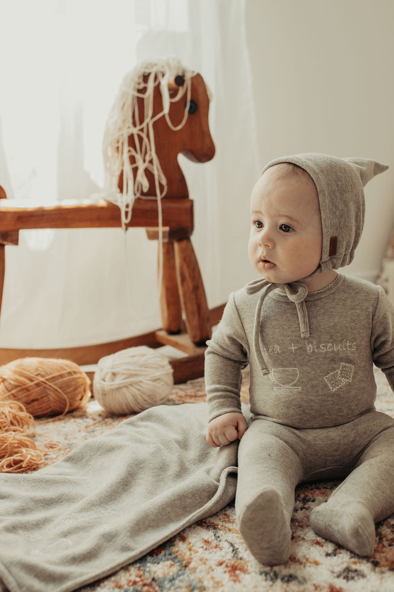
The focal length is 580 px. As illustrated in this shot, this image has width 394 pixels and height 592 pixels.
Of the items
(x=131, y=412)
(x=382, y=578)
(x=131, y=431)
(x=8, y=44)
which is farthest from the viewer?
(x=8, y=44)

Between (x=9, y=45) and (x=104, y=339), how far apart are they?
935 mm

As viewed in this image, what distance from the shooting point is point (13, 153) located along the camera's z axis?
1703mm

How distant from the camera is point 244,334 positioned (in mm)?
971

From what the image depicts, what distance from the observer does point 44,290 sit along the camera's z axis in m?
1.82

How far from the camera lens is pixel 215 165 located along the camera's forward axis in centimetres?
198

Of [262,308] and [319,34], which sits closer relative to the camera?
[262,308]

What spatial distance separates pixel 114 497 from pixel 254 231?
0.45m

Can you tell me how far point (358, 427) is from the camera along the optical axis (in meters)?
0.90

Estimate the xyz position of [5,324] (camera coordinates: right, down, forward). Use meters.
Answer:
(-0.59, 0.09, 1.82)

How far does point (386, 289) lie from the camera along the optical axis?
2.33 m

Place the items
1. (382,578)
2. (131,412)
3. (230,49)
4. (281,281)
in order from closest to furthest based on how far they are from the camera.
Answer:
1. (382,578)
2. (281,281)
3. (131,412)
4. (230,49)

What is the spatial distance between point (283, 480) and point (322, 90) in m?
1.89

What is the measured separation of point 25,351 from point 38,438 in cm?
41

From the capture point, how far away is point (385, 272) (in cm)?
236

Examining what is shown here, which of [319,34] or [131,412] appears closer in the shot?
[131,412]

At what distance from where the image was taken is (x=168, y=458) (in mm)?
966

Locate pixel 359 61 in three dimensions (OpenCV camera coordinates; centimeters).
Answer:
(67, -97, 234)

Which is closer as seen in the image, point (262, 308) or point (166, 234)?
point (262, 308)

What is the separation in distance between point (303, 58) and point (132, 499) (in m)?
1.90

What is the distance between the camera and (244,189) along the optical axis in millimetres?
2087

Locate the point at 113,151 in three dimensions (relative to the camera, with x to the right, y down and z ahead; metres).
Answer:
(-0.21, -0.37, 1.46)

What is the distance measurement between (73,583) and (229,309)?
482 mm
